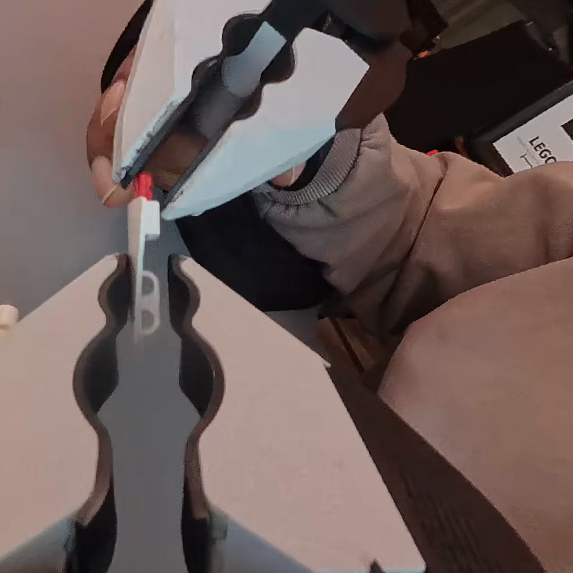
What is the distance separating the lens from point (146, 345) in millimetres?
223

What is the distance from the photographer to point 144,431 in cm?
19.8

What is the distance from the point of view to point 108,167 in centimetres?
21.1

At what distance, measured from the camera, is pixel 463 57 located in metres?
1.448

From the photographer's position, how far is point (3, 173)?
192 mm

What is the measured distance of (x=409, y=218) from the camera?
0.406 meters

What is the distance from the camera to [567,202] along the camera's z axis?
389 millimetres

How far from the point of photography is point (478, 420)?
0.280 m

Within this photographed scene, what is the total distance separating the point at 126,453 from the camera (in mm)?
186
